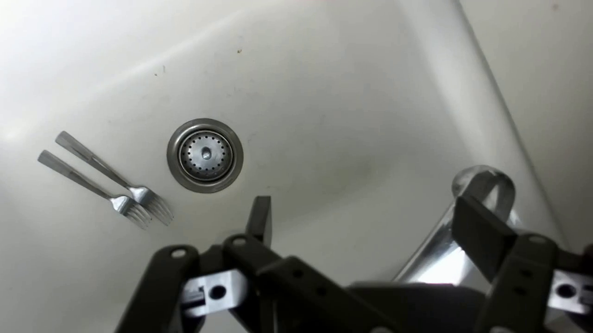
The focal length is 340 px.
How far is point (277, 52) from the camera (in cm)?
50.2
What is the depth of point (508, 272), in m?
0.092
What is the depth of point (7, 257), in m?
0.433
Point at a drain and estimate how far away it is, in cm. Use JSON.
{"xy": [205, 149], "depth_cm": 51.8}
